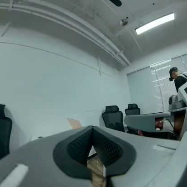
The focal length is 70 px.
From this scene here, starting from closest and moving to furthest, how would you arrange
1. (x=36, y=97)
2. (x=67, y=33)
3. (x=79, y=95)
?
1. (x=36, y=97)
2. (x=79, y=95)
3. (x=67, y=33)

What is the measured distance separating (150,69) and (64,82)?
2.822 metres

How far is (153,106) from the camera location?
1850 mm

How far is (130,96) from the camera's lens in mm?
2505

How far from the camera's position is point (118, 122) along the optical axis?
1.440 metres

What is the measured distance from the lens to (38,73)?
876 millimetres

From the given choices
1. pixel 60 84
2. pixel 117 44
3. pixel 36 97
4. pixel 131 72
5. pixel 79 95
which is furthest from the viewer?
pixel 131 72

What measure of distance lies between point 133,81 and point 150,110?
4.176 feet

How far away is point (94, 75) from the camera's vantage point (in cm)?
175.3

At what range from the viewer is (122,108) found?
7.805 ft

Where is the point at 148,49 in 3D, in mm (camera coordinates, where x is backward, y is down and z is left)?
(-2028, -1783, -2217)

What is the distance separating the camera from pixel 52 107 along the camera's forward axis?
943 millimetres

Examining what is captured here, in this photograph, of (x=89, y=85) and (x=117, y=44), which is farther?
(x=117, y=44)

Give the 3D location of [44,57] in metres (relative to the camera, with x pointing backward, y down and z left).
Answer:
(-0.971, -0.648, 0.879)

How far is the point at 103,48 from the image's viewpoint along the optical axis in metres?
1.754

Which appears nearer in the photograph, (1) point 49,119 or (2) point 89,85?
(1) point 49,119

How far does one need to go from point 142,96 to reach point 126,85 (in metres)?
0.769

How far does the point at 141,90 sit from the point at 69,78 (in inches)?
95.89

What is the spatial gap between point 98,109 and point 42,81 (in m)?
1.255

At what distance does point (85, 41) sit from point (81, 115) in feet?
7.137

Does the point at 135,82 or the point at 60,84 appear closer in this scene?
the point at 60,84

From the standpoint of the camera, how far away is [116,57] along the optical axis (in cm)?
215.2

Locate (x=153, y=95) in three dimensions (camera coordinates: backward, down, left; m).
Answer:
(-1.892, 0.081, -2.046)
